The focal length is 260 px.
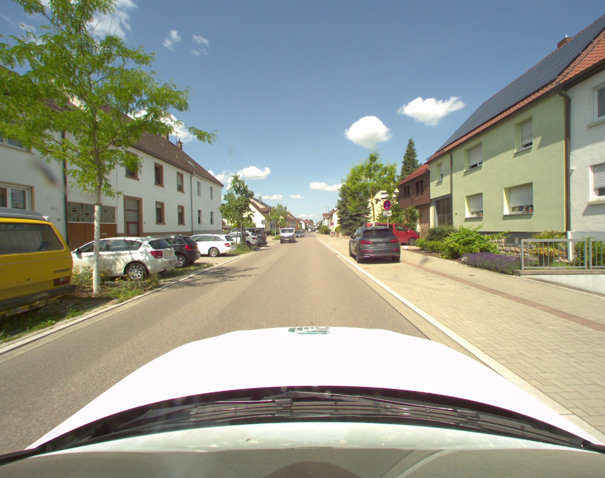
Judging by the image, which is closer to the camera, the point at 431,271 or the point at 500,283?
the point at 500,283

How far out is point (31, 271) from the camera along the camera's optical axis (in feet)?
14.9

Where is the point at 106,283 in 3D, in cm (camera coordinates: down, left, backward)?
(135, 600, -802)

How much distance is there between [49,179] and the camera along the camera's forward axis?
12173 millimetres

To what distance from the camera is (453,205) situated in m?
17.6

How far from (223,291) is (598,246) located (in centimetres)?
1115

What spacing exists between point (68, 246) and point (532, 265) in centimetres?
1314

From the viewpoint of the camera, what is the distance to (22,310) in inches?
174

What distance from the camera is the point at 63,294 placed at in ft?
17.0

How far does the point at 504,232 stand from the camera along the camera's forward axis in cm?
1128

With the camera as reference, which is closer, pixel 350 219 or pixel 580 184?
pixel 580 184

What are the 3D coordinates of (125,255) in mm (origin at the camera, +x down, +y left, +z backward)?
(531, 5728, -8456)

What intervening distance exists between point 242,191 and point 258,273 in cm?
1189

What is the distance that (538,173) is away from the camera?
10.9 meters

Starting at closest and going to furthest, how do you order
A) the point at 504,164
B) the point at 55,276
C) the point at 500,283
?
the point at 55,276 → the point at 500,283 → the point at 504,164

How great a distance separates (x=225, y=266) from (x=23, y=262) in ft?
24.9

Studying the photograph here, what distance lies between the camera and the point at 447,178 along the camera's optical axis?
18.4 m

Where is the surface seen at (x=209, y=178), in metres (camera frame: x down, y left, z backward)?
(-7.00, 10.93, -30.16)

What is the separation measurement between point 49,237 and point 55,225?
0.87ft

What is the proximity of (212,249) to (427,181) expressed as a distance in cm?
1811

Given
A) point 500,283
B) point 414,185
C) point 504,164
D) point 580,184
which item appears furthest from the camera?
point 414,185

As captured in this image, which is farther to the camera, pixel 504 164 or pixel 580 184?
pixel 504 164

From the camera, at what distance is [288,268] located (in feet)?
34.8
